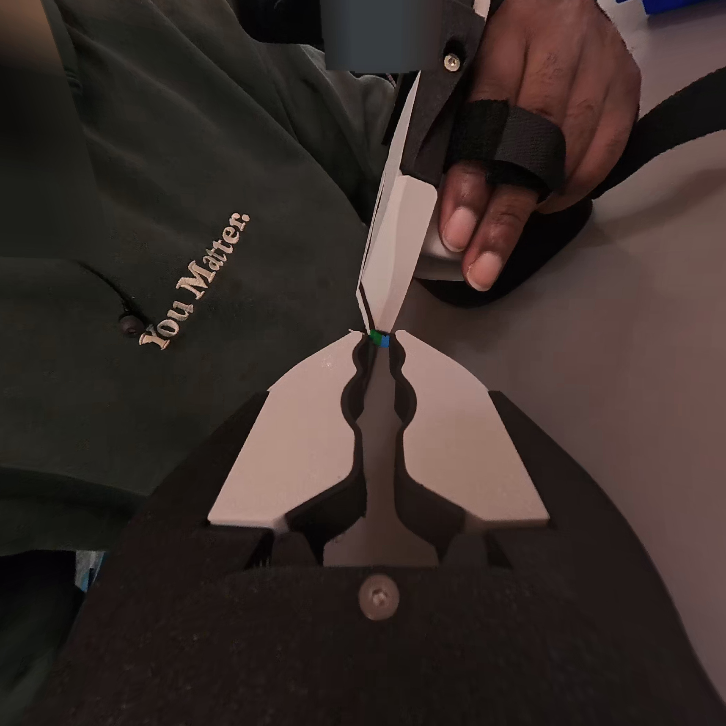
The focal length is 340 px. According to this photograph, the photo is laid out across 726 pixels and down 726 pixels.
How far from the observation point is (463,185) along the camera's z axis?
121 millimetres

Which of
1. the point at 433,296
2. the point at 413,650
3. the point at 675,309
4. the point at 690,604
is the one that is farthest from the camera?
the point at 433,296

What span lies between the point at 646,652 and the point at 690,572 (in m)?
0.100

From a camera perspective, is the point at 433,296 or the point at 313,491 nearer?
the point at 313,491

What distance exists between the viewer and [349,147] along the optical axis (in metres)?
0.322

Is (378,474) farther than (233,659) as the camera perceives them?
Yes

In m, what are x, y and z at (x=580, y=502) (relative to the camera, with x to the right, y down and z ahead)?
(0.043, 0.027, 0.065)

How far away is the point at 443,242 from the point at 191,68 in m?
0.254

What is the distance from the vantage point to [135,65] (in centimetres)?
24.0

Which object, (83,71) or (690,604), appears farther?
(83,71)

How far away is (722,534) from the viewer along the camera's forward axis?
0.109 metres

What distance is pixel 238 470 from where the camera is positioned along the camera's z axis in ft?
0.244

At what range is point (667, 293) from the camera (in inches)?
6.36

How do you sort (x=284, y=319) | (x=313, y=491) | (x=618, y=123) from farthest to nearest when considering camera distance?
(x=284, y=319) > (x=618, y=123) > (x=313, y=491)

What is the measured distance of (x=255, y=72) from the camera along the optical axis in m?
0.268

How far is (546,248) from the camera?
0.219m

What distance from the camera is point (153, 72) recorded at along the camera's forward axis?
0.245m

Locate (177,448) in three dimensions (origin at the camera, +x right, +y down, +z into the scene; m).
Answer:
(-0.114, 0.053, 0.219)

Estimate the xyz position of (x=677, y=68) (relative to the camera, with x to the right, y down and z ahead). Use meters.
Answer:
(0.240, -0.224, 0.244)

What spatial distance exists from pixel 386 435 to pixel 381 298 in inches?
5.10

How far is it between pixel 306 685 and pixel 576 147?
17.8 cm

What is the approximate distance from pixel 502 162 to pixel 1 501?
0.883ft

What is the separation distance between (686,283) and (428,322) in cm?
15.6
